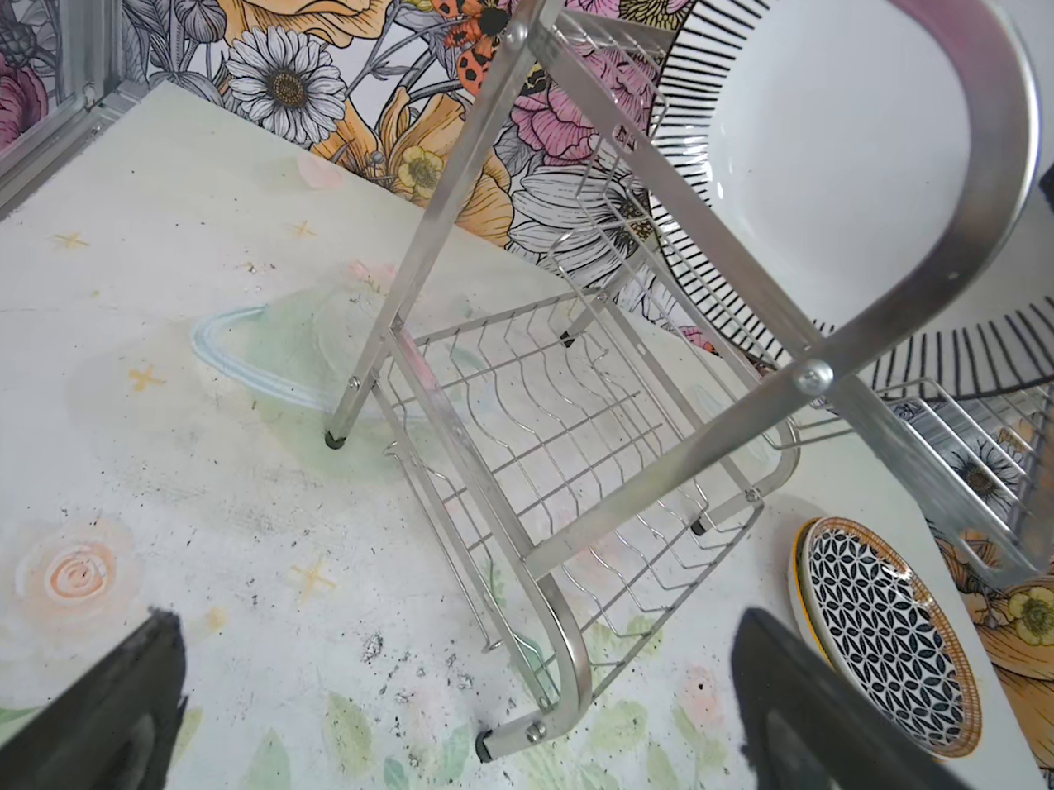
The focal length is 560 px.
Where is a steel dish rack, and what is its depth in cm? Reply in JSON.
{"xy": [589, 459], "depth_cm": 56.4}
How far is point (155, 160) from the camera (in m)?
0.55
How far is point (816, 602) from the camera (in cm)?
51.9
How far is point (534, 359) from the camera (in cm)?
61.6
